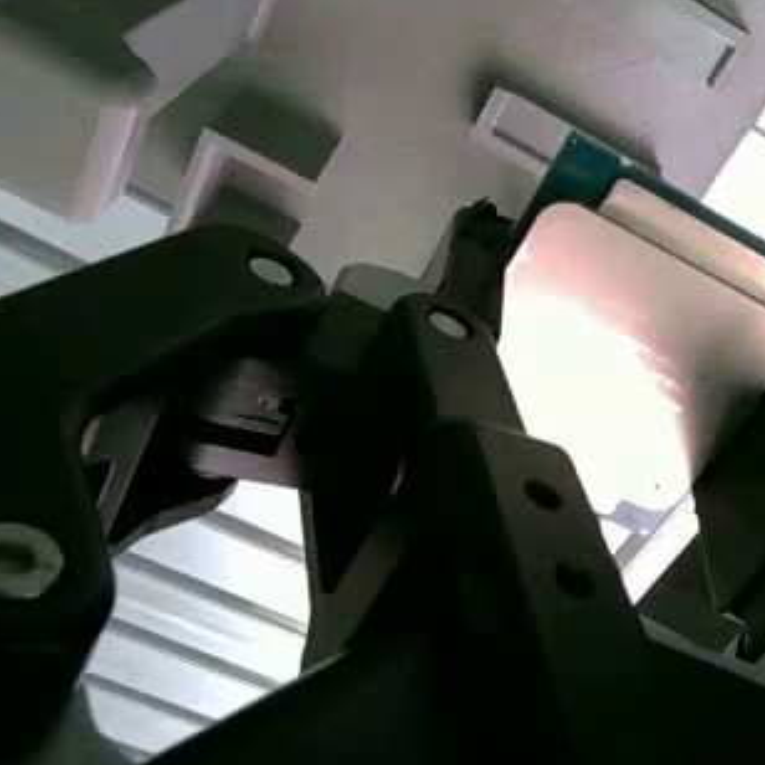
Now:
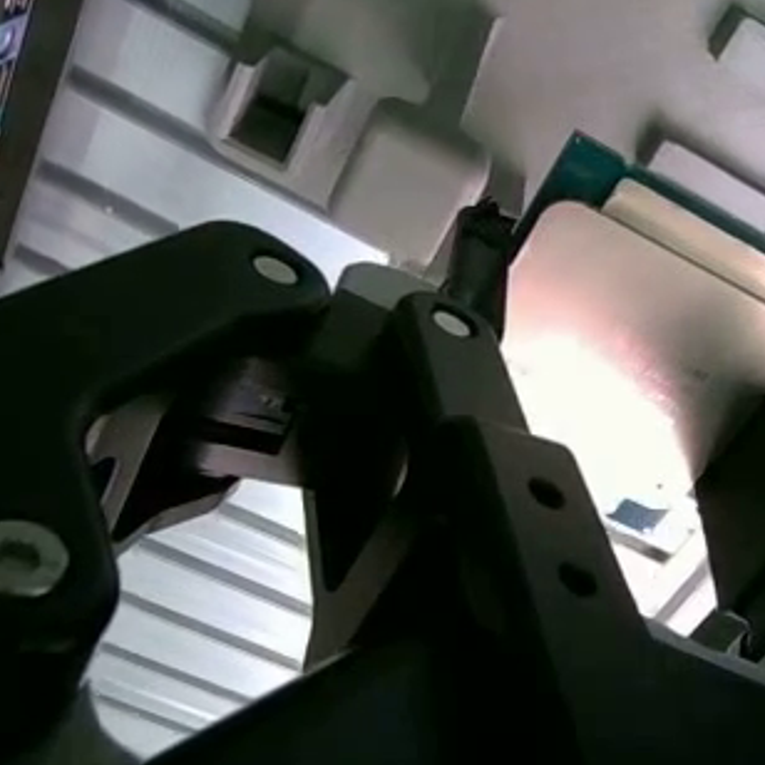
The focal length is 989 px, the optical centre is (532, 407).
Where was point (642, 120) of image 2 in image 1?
[476, 68]
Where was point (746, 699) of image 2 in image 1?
on the gripper
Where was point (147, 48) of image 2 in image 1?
out of view
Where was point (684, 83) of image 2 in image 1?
[521, 20]
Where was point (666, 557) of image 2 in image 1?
hidden
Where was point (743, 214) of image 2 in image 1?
hidden
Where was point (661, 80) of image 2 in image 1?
[492, 16]
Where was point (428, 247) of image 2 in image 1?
[66, 196]
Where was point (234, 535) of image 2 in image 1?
hidden
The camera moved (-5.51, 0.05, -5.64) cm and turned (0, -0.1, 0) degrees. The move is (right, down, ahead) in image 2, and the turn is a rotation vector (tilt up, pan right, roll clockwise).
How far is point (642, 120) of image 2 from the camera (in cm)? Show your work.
Same point in image 1: (476, 68)
Lens distortion: small
With the camera's turn undone = (476, 68) rotated by (0, 0.1, 0) degrees = (478, 68)
Disparity in x = 478 - 642 = -164 px
Pixels from centre = 478 - 532 = -54 px
Depth = (focal length * move right - pixels from centre * move ahead) / disparity = (989 * (-5.51) - (-54) * (-5.64)) / (-164) = (-5449.39 - 304.56) / (-164) = -5753.95 / (-164) = 35.1 cm
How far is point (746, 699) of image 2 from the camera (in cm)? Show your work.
Same point in image 1: it moves with the camera, so can't triangulate
Estimated depth: about 8.6 cm
